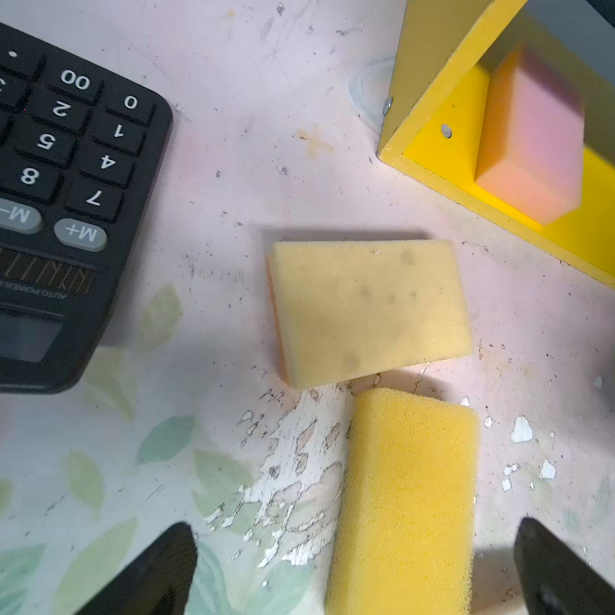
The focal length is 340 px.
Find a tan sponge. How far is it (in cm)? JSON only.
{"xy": [369, 312], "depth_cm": 18.7}
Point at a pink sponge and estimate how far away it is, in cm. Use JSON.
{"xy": [536, 132], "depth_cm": 23.5}
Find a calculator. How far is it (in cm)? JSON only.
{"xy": [5, 185], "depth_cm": 13.0}
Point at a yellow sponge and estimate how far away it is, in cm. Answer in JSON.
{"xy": [404, 494], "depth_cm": 17.5}
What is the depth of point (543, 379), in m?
0.263
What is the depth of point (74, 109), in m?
0.148
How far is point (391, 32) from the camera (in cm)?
25.3
